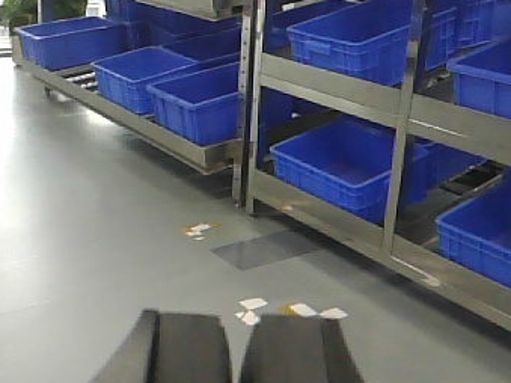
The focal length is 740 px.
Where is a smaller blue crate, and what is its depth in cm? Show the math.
Location: (124, 76)
Edges: (101, 92), (197, 65)
Span in the image = √((197 - 101)² + (92 - 65)²) = 100 px
Physical span ≈ 41.0 cm
Depth = focal length · physical span / span in the image = 740 · 41.0 / 100 = 303.4 cm
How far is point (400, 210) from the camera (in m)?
1.958
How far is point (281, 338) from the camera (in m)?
0.104
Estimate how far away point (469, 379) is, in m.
1.669
